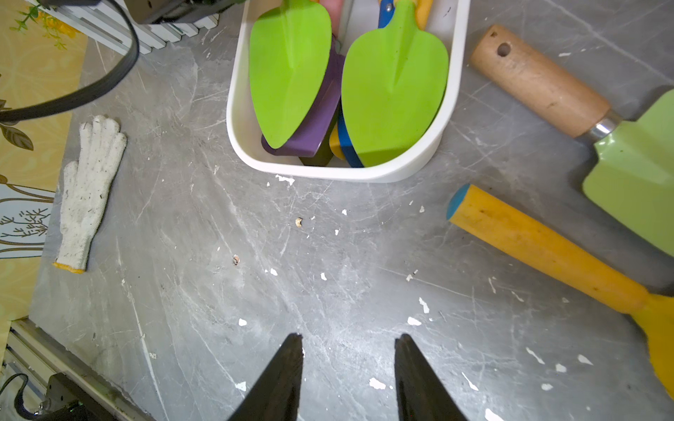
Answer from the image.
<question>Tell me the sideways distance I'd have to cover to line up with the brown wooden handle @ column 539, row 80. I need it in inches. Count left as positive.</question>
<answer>-4.5</answer>
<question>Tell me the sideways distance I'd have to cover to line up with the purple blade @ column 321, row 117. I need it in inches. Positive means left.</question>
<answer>0.6</answer>
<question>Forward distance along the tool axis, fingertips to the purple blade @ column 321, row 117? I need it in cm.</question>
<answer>12.4</answer>
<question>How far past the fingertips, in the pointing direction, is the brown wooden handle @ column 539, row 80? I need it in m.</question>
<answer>0.093</answer>
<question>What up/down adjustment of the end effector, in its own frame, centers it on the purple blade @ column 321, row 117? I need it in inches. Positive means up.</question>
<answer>2.7</answer>
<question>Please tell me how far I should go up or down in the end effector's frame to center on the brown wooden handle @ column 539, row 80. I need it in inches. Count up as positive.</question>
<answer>3.6</answer>
